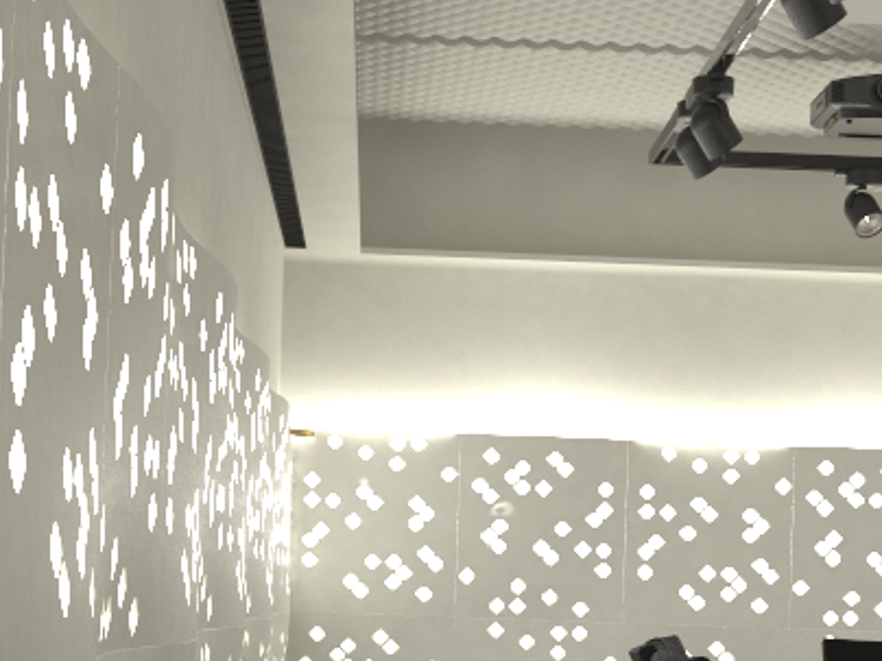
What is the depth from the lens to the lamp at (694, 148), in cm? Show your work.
Edges: (678, 131), (709, 174)
True span across the line of sight ≈ 13.0 cm
Span in the image = sqrt((709 - 678)^2 + (174 - 131)^2) = 53 px
Focal length ≈ 1940 px
Depth = focal length * true span / span in the image = 1940 * 13.0 / 53 = 475.8 cm
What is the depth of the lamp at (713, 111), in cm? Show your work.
Edges: (703, 73), (716, 166)
True span across the line of sight ≈ 21.9 cm
Span in the image = sqrt((716 - 703)^2 + (166 - 73)^2) = 94 px
Depth = focal length * true span / span in the image = 1940 * 21.9 / 94 = 452.0 cm
